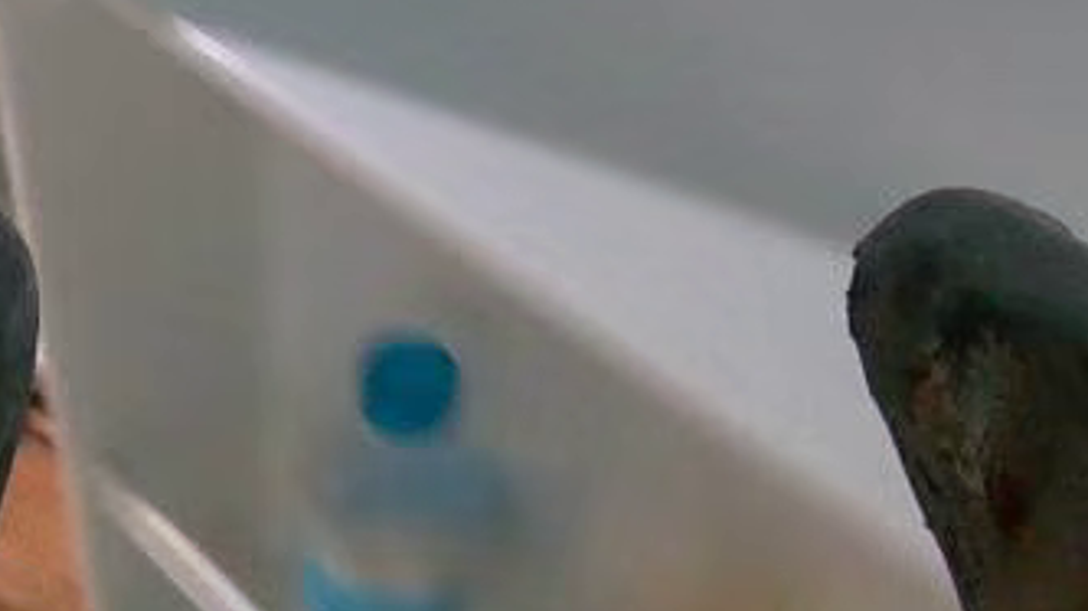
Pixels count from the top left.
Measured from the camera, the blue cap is 35.9 centimeters away.
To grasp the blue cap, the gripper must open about 2.6 centimeters.
